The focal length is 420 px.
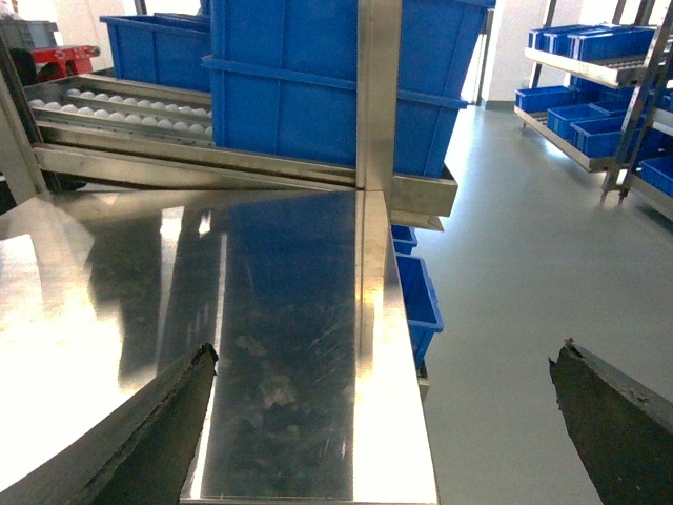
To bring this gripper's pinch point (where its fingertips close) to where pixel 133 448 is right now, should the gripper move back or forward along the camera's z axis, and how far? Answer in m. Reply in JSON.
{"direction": "back", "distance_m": 0.029}

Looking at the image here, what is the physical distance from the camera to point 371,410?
1.106 ft

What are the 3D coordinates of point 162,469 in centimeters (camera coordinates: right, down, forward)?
(-3.5, 4.0, 8.1)

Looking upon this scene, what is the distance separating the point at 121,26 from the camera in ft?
3.663

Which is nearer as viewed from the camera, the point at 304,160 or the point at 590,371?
the point at 590,371

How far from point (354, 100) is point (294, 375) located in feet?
1.814

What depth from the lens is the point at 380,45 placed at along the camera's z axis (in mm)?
631

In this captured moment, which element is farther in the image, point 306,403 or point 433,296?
point 433,296

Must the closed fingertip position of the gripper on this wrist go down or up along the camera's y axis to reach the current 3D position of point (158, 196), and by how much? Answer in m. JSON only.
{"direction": "up", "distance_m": 0.136}

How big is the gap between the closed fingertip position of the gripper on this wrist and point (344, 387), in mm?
271

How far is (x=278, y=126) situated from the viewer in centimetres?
79.6

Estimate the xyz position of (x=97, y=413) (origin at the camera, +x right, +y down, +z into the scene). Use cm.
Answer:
(-19.6, 12.1, 33.2)

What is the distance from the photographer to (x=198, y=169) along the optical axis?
0.756 m

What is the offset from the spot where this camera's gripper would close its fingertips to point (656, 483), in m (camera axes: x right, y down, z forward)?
(0.043, 0.014, -0.032)

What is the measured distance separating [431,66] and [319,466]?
668mm

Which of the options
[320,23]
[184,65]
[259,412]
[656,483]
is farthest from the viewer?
[184,65]

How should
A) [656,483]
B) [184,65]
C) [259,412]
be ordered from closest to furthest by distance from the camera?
[656,483] < [259,412] < [184,65]

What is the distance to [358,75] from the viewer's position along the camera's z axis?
2.154 feet

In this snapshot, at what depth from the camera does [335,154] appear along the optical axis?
31.96 inches

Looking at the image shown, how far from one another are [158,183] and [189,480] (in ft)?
1.995

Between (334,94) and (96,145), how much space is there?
45.1 cm

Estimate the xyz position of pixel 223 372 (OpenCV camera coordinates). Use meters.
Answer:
(-0.107, 0.099, 0.372)

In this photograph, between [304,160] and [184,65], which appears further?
[184,65]

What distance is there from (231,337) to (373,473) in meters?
0.194

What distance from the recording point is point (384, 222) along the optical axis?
644 millimetres

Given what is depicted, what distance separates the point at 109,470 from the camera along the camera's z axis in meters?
0.067

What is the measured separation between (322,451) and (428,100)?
631 mm
